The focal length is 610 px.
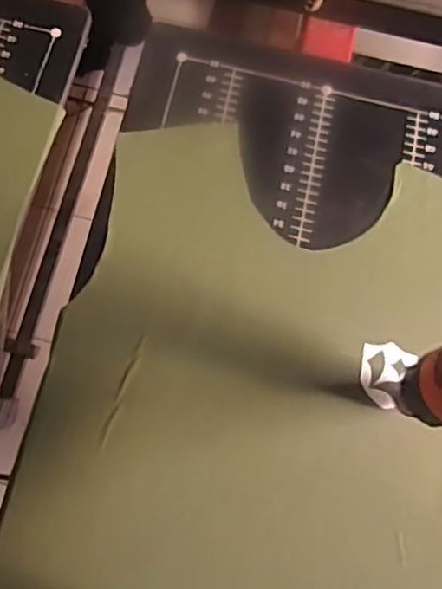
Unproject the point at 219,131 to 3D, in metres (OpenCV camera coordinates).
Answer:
(-0.002, -0.173, 0.621)

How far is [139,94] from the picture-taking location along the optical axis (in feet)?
2.038

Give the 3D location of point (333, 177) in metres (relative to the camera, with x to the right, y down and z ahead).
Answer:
(0.110, -0.121, 0.622)

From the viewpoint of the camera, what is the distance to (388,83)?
65.5 centimetres

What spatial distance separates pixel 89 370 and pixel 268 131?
0.300 m

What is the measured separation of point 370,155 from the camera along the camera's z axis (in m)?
0.626

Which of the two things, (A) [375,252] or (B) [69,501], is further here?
(A) [375,252]

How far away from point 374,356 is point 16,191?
1.223 ft

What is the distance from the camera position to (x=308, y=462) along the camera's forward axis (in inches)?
23.05

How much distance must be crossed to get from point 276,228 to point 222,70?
184 millimetres

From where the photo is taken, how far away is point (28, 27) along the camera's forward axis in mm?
599

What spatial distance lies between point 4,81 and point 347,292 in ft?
1.326

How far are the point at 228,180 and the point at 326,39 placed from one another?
0.696 feet

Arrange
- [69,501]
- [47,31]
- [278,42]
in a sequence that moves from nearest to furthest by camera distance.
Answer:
[69,501], [47,31], [278,42]

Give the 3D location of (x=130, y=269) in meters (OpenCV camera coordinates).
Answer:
(-0.088, -0.027, 0.578)

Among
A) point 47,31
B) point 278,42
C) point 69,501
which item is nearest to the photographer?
point 69,501

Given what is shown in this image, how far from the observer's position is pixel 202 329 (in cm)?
58.6

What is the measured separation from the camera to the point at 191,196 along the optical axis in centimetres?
60.3

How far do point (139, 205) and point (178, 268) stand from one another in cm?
7.2

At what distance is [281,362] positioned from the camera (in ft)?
1.948

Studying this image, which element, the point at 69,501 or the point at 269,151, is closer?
the point at 69,501

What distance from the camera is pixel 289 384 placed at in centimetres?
59.2

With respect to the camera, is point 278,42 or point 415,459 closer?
point 415,459
